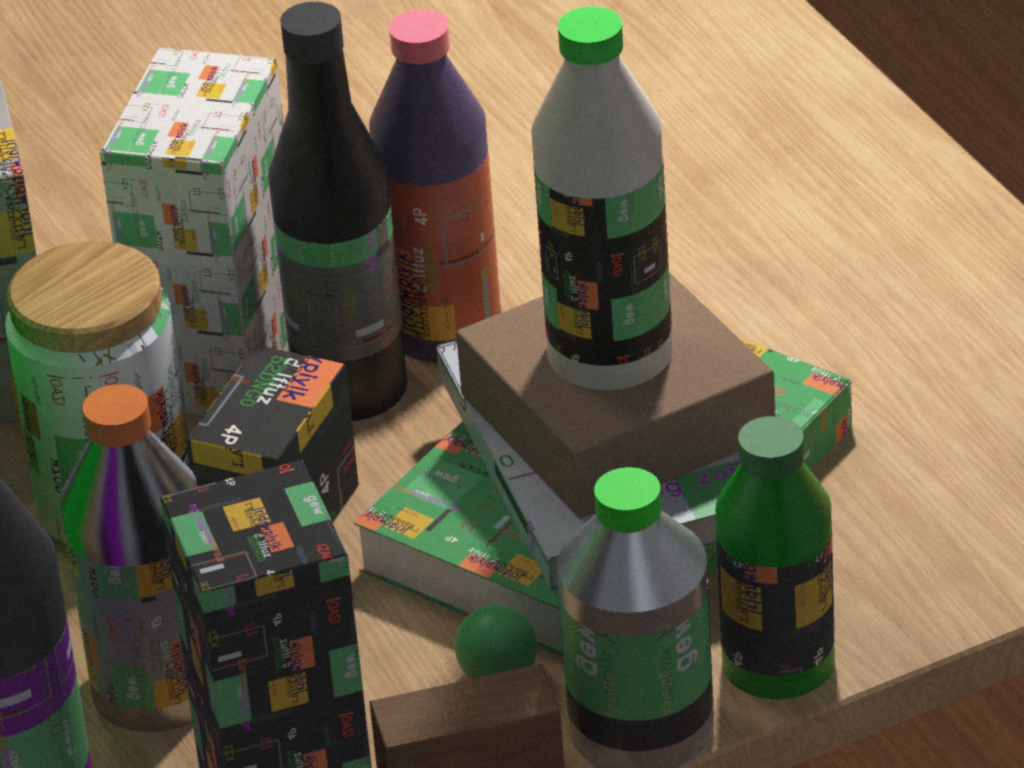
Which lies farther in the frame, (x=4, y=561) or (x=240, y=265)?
(x=240, y=265)

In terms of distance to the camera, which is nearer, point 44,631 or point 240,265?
point 44,631

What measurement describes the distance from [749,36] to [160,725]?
0.642m

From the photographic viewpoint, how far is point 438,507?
2.197 metres

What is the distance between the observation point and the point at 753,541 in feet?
6.762

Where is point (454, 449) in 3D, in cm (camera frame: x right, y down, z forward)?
(-2.9, 3.3, 223.2)

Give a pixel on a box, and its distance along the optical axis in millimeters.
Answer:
(616, 422), 2142 millimeters

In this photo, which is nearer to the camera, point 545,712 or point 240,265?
point 545,712

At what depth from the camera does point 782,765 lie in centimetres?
211.9

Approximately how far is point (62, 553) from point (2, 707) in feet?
0.962

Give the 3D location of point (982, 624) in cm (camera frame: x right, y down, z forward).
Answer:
(22.8, 11.6, 215.2)

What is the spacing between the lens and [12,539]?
191.9 cm

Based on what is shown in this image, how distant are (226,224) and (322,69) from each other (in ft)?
0.327

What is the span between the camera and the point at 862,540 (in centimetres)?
220.6

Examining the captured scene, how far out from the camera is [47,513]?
223.1 centimetres

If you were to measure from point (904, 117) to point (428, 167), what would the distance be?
0.349 metres

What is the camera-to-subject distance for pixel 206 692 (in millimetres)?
1969

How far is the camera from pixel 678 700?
2.062m
